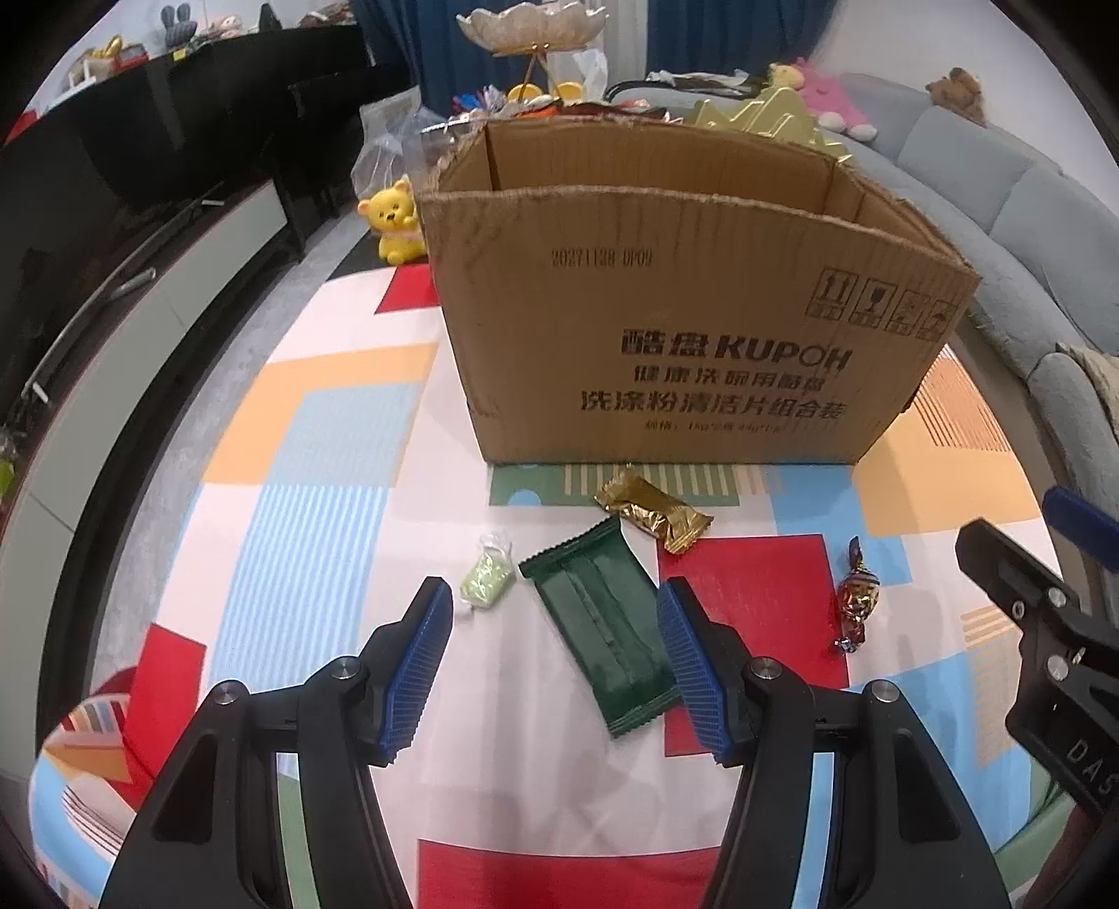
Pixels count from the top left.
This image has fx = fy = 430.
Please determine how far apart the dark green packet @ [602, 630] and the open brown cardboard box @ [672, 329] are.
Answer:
About 12.6 centimetres apart.
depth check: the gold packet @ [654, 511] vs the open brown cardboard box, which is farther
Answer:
Probably the gold packet.
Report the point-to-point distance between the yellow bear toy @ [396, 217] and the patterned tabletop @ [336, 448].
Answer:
It comes to 25.2 centimetres.
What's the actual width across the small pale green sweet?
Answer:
Just about 2.0 centimetres.
